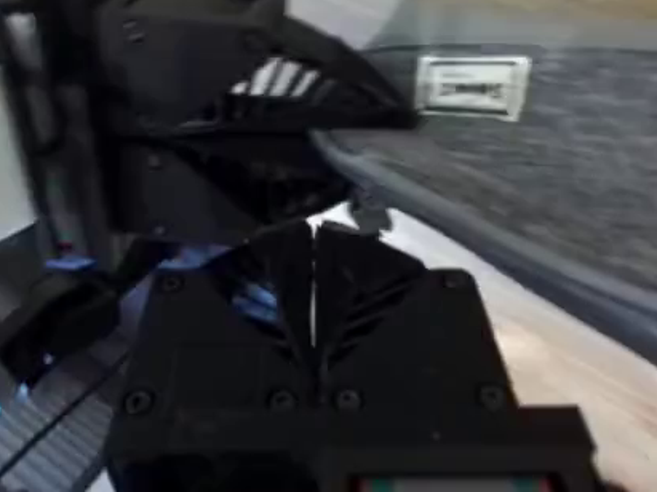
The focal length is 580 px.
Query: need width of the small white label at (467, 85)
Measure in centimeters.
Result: approximately 1.9 centimeters
